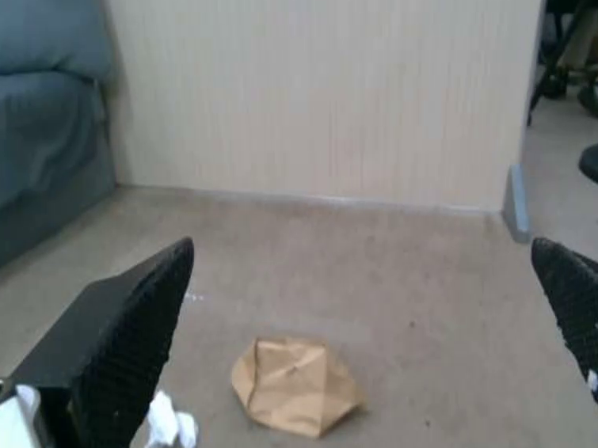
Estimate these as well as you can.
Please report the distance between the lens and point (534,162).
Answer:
127.0 centimetres
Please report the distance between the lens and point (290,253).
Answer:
91.4 centimetres
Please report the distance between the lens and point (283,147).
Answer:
115.1 centimetres
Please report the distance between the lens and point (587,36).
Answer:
189.5 centimetres
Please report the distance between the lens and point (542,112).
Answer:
181.0 centimetres
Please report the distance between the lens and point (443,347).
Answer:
62.1 centimetres
